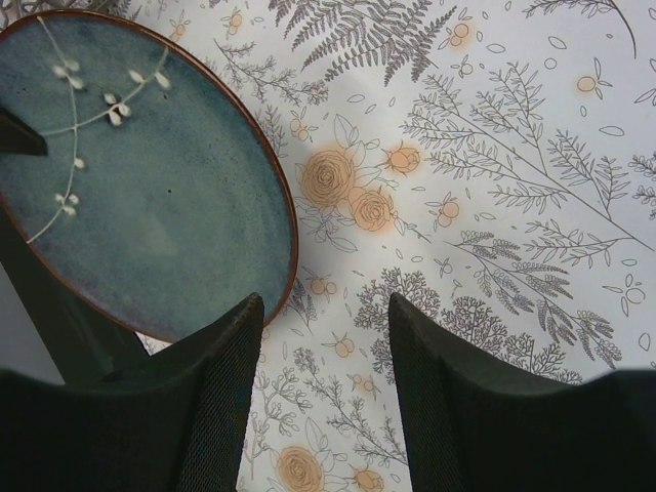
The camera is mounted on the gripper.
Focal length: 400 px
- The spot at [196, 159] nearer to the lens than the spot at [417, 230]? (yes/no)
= yes
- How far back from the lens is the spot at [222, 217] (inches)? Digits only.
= 9.4
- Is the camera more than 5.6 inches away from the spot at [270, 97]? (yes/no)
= yes
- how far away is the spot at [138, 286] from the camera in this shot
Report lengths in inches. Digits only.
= 11.2
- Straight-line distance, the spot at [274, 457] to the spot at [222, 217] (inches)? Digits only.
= 7.7
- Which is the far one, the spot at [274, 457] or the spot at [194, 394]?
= spot at [274, 457]
